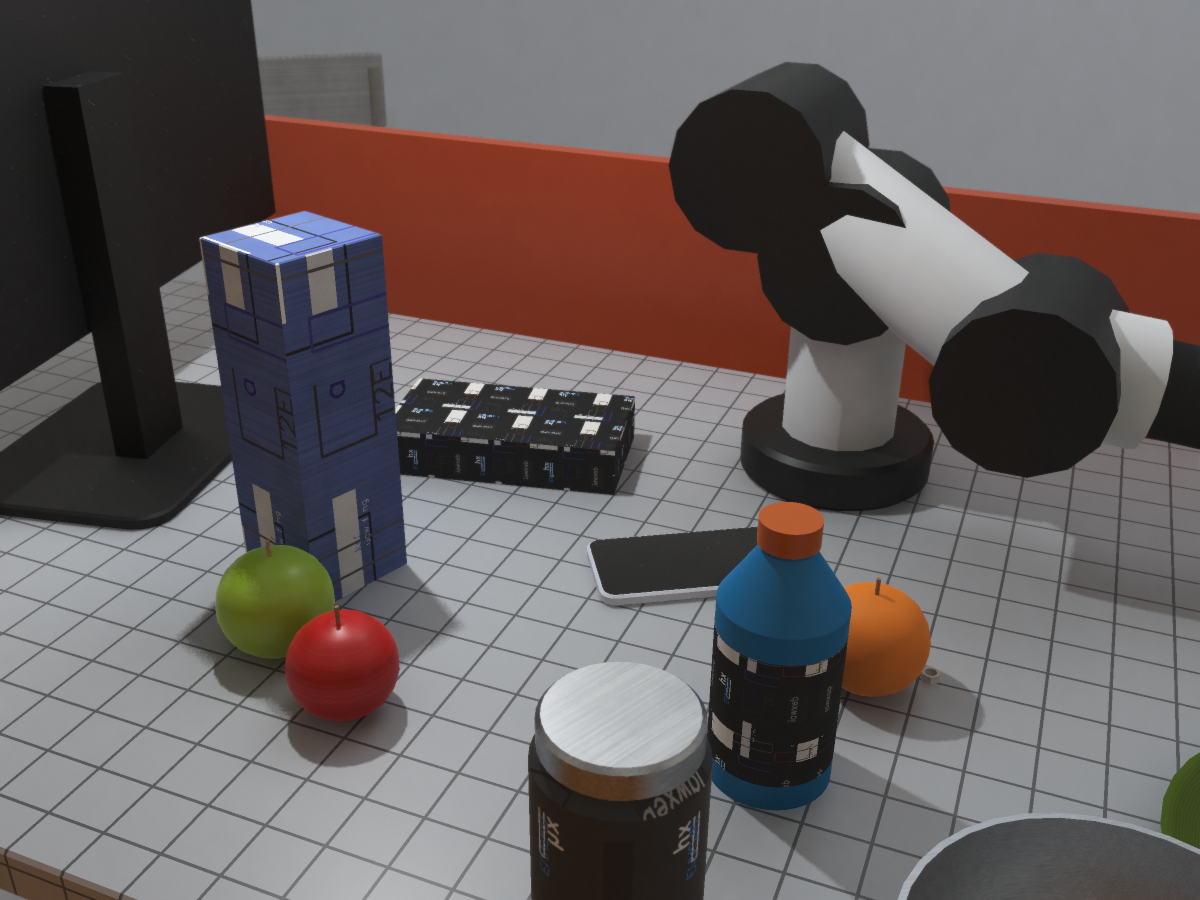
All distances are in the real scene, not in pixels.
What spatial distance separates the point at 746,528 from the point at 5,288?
0.505 m

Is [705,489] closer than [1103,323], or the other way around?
[1103,323]

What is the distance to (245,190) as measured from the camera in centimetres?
106.3

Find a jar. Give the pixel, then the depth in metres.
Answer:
[619,787], 0.407 metres

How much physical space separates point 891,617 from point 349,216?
2.719 feet

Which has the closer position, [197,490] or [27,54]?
[27,54]

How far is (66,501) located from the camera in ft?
2.744

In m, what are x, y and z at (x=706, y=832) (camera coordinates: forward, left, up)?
(0.444, -0.040, -0.142)

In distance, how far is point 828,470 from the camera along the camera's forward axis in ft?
2.753

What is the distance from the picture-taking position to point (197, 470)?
2.883 ft

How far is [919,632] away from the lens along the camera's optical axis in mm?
645

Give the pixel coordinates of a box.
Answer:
(515, 435)

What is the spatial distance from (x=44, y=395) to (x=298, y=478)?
44.1cm

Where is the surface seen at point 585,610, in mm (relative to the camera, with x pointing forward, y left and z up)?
(742, 9, -99)

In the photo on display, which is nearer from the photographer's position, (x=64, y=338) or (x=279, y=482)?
(x=279, y=482)

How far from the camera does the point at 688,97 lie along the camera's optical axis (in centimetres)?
356.2

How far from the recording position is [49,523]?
0.829 meters

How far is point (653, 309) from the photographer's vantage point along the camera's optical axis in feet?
3.868

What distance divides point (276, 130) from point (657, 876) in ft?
3.384
